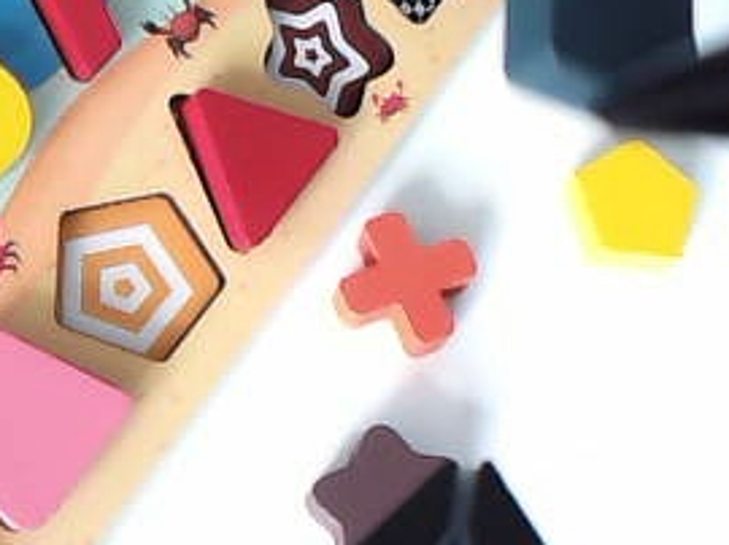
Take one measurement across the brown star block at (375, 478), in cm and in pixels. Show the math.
Real span ≈ 2.9 cm
Opposite edges: (323, 525), (412, 446)
Span in pixels = √((412 − 323)² + (525 − 446)²) = 119 px
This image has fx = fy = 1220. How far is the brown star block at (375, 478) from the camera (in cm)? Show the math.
Distance = focal length × real span ÷ span in pixels = 1220 × 2.9 ÷ 119 = 29.7 cm
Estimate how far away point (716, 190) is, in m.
0.375
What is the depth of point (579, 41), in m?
0.191
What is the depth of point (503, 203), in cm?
34.2
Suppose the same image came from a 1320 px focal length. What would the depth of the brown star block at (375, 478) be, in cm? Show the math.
Distance = focal length × real span ÷ span in pixels = 1320 × 2.9 ÷ 119 = 32.2 cm
